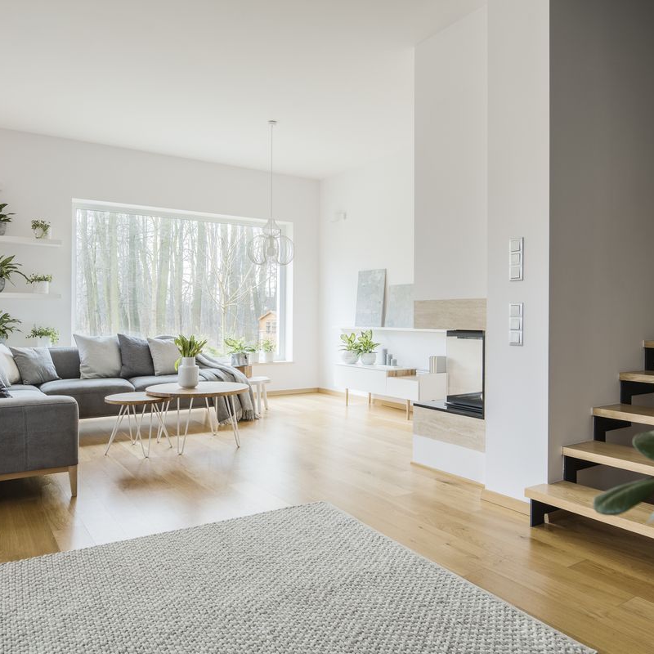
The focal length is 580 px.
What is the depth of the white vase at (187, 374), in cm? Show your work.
Edge pixels: (188, 356), (188, 388)
True size ≈ 26.1 cm
Size in the image = 388 - 356 = 32 px
Distance = focal length * true size / size in the image = 580 * 26.1 / 32 = 473.1 cm
